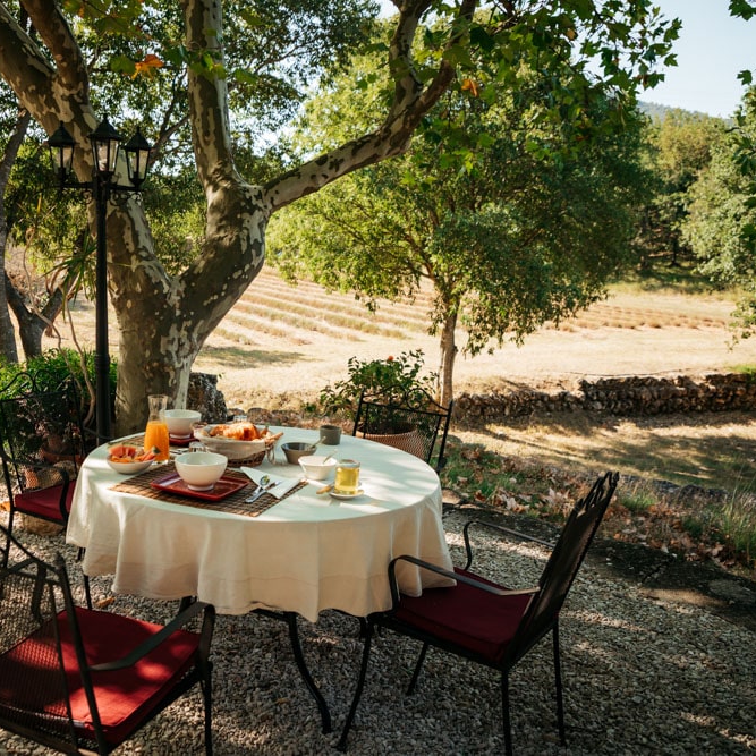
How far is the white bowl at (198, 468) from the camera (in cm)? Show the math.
Endpoints: (174, 465), (227, 465)
Real size ≈ 20.9 cm
Apparent size = 227 − 174 = 53 px
Focal length ≈ 630 px
Distance from the camera = focal length × real size ÷ apparent size = 630 × 20.9 ÷ 53 = 248.4 cm
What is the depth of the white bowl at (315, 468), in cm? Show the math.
Endpoints: (298, 460), (337, 463)
Real size ≈ 16.9 cm
Apparent size = √((337 − 298)² + (463 − 460)²) = 39 px
Distance from the camera = focal length × real size ÷ apparent size = 630 × 16.9 ÷ 39 = 273.0 cm
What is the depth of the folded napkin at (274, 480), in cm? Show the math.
Endpoints: (241, 471), (303, 478)
Real size ≈ 27.1 cm
Apparent size = √((303 − 241)² + (478 − 471)²) = 62 px
Distance from the camera = focal length × real size ÷ apparent size = 630 × 27.1 ÷ 62 = 275.4 cm
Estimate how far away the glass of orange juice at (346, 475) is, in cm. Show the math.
Endpoints: (346, 459), (346, 495)
Real size ≈ 15.0 cm
Apparent size = 495 − 459 = 36 px
Distance from the camera = focal length × real size ÷ apparent size = 630 × 15.0 ÷ 36 = 262.5 cm
